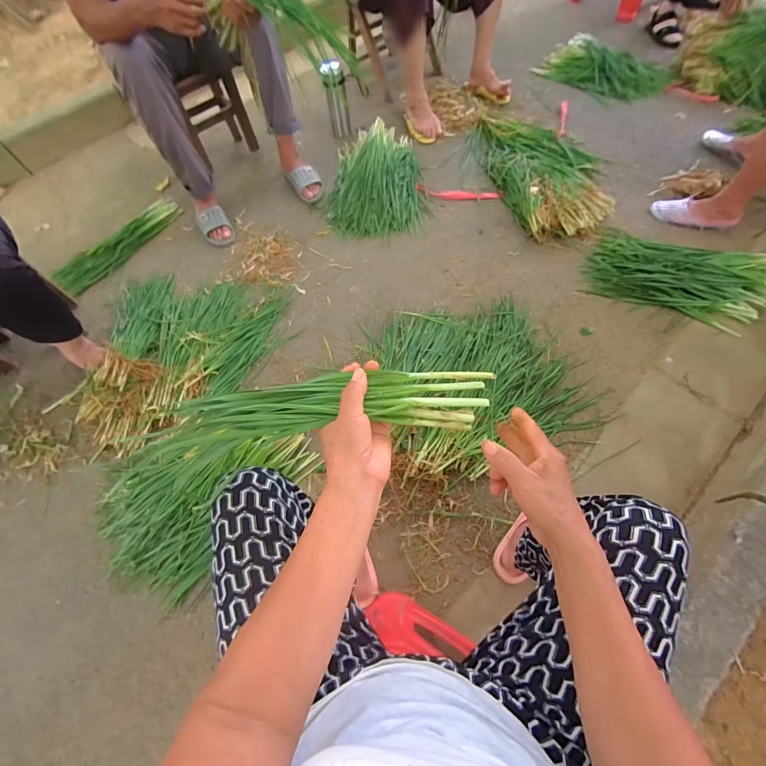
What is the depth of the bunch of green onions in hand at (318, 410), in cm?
38.5
